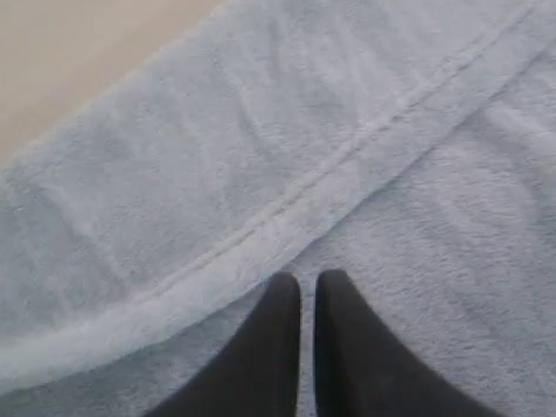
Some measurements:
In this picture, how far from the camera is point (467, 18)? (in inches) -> 10.6 in
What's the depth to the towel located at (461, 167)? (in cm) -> 25.5 cm
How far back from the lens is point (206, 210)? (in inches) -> 9.6 in
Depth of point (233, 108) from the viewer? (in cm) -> 25.3 cm
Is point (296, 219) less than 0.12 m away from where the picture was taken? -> no
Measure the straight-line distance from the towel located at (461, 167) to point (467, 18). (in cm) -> 7.5 cm
